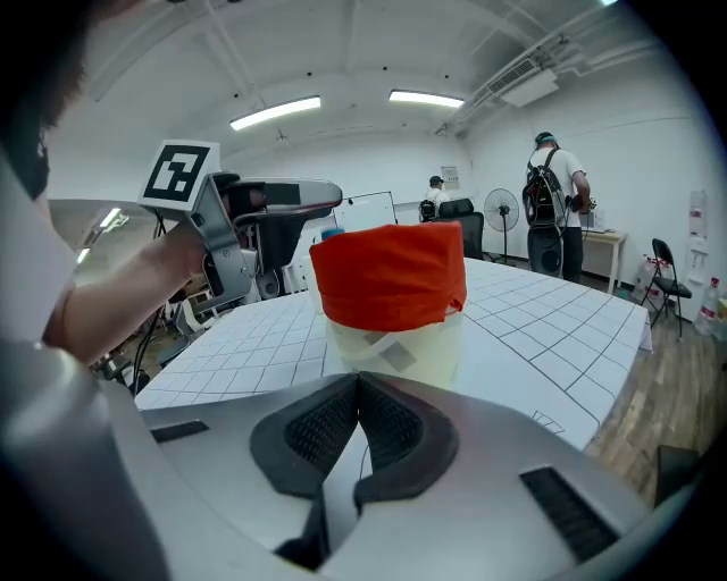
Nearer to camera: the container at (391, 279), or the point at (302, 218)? container at (391, 279)
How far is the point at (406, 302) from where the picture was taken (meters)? 0.130
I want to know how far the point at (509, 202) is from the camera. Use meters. 2.364
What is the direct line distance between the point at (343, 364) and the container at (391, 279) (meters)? 0.137
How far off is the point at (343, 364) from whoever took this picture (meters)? 0.205
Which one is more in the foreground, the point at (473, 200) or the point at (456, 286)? point at (456, 286)
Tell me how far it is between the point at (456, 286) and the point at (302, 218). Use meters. 0.184
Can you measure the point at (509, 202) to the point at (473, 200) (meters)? 1.292
